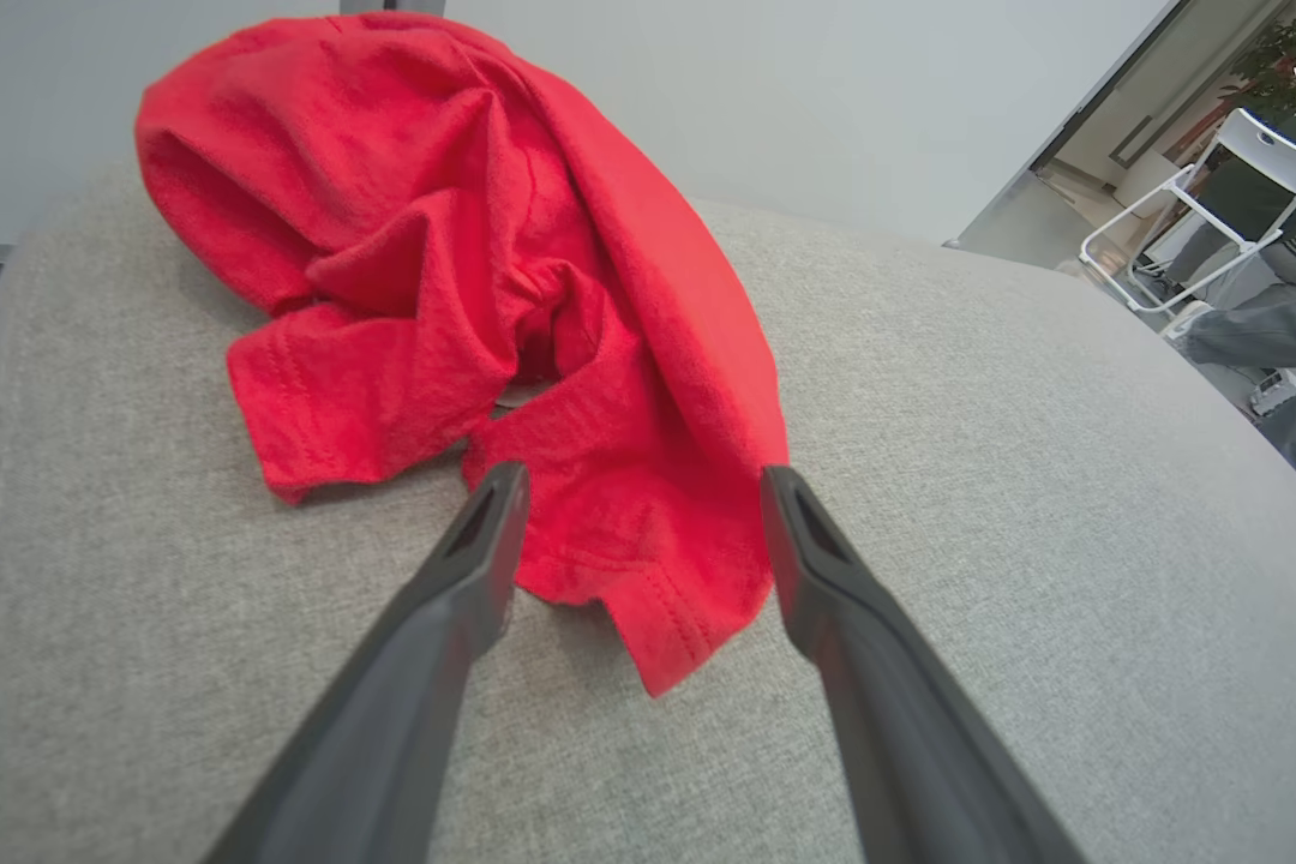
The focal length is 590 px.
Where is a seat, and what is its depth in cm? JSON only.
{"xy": [994, 420], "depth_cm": 35.6}
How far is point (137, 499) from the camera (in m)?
0.161
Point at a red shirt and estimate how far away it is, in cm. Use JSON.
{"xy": [431, 240], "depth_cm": 15.6}
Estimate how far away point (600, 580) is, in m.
0.157
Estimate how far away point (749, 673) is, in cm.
18.2
